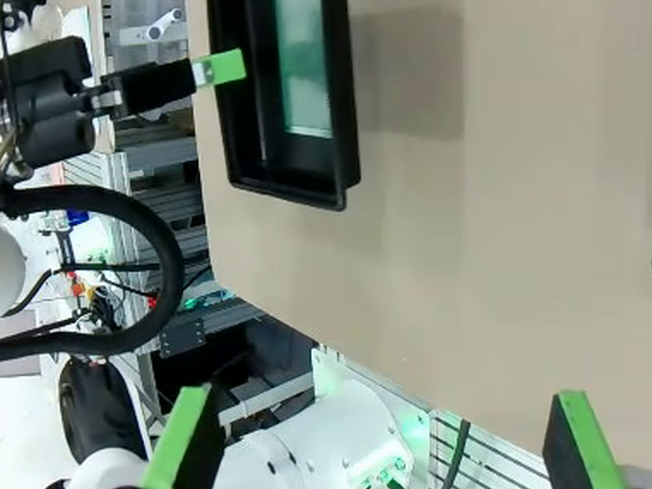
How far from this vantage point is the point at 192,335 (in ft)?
6.033

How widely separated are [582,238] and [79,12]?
5.080ft

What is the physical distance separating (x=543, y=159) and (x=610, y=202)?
5.1 centimetres

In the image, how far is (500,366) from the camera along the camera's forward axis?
16.42 inches

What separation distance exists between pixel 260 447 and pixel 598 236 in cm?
50.7

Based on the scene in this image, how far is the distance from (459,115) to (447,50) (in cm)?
4.4

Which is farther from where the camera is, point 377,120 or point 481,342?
point 377,120

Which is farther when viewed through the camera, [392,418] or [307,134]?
[392,418]

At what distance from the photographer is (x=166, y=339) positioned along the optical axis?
1774 mm

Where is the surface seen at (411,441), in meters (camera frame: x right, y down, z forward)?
(0.105, 0.249, 0.739)

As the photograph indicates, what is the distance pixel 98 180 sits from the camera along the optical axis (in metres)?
1.668

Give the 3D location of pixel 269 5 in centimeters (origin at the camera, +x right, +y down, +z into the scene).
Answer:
(-4.3, -17.3, 42.1)

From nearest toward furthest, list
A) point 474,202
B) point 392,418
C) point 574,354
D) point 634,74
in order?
point 634,74
point 574,354
point 474,202
point 392,418

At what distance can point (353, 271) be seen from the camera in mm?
533

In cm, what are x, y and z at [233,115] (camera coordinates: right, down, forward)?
(-7.2, -9.9, 46.1)

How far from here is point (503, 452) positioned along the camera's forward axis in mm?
630

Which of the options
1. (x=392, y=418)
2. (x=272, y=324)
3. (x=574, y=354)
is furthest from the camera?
(x=272, y=324)

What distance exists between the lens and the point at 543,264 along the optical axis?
36.7 centimetres

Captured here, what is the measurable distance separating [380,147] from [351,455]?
0.423m

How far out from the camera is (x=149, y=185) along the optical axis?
2.339 metres

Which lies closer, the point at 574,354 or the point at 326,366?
the point at 574,354

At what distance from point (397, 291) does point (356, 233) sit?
63 millimetres

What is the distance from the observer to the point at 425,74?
1.338ft
